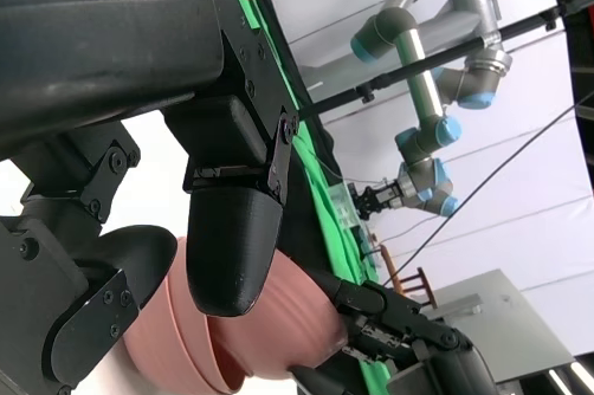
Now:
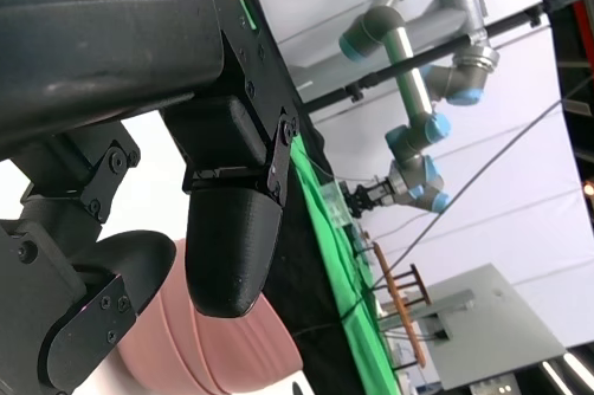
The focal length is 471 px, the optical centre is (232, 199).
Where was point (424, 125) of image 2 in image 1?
[434, 128]
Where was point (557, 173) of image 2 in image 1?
[569, 179]
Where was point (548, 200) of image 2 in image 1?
[558, 206]
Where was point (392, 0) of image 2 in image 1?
[405, 2]
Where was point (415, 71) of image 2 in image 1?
[427, 73]
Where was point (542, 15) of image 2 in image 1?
[557, 19]
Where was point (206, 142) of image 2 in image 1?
moved
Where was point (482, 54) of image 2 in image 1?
[495, 58]
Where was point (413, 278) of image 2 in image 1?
[420, 281]
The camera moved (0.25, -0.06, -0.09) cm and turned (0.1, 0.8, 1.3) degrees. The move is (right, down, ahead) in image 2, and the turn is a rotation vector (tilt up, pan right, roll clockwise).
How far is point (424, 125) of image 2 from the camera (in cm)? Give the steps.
Match in image 1: (434, 128)
Lens distortion: small
Corrected for the turn = (434, 128) rotated by (-0.1, -0.8, -1.3) degrees = (425, 125)
Disparity in x = 425 − 424 = 1 px, too small to triangulate
Depth by eye ≈ 132.2 cm
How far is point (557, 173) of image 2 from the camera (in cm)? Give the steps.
Match in image 1: (569, 179)
Lens distortion: small
Corrected for the turn = (569, 179) rotated by (-0.1, -0.8, -1.3) degrees = (559, 173)
Disparity in x = 559 − 557 = 2 px, too small to triangulate
Depth by eye ≈ 208.0 cm
